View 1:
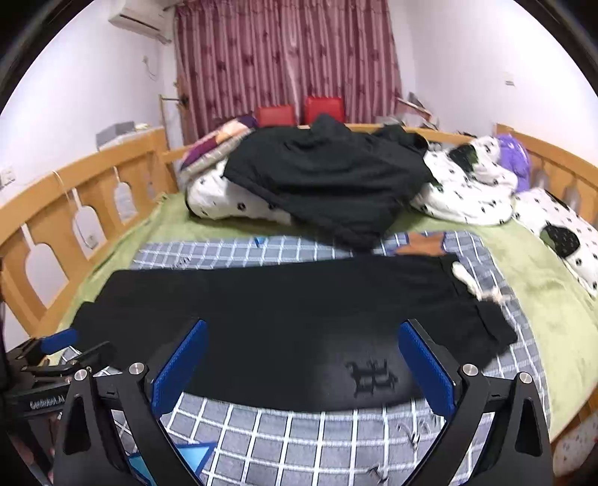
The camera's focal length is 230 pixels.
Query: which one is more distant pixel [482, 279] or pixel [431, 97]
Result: pixel [431, 97]
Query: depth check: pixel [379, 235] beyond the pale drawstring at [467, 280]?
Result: yes
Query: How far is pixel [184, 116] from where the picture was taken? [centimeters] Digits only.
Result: 195.5
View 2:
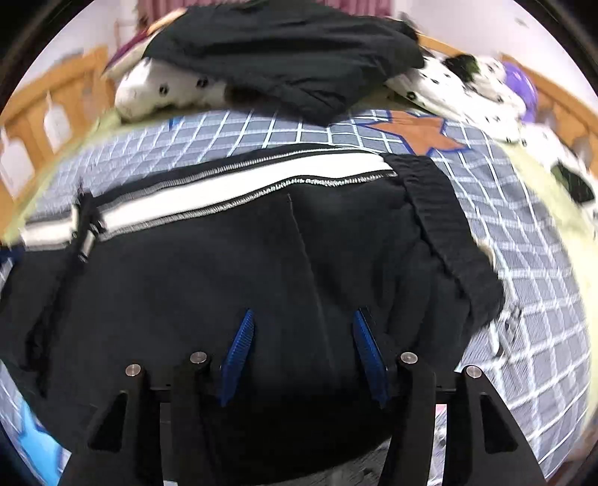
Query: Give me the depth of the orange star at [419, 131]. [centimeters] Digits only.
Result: 31.1
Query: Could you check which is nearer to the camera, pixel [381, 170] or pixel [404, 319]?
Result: pixel [404, 319]
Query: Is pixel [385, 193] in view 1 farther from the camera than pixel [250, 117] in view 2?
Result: yes
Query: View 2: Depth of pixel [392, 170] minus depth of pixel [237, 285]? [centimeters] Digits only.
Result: 4.7
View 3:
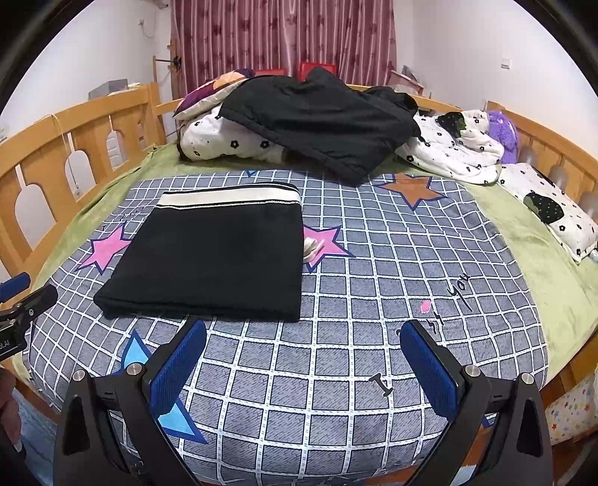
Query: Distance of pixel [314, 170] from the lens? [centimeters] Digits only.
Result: 60.5
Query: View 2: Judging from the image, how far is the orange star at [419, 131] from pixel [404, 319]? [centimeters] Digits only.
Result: 33.4
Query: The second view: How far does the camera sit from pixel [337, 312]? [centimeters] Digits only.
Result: 13.0
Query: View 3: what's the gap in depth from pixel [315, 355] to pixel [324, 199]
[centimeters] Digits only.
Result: 26.1
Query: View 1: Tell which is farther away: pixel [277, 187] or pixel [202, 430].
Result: pixel [277, 187]
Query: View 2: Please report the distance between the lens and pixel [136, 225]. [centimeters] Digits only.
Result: 17.9
